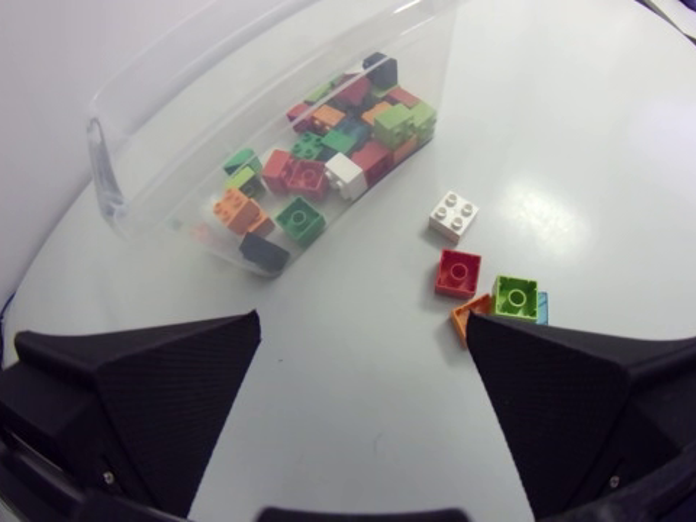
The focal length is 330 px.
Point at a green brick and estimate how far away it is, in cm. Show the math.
Pixel: (299, 219)
Edges: (288, 234), (314, 208)
Apparent span = √((314 − 288)² + (234 − 208)²) = 37 px
Actual span ≈ 2.9 cm
Distance = focal length × actual span / apparent span = 330 × 2.9 / 37 = 25.9 cm
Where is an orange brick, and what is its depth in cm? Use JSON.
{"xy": [238, 210], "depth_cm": 19.0}
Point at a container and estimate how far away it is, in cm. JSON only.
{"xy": [257, 121], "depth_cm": 13.9}
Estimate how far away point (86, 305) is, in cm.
31.6
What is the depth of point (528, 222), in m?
0.272
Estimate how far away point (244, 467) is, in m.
0.220
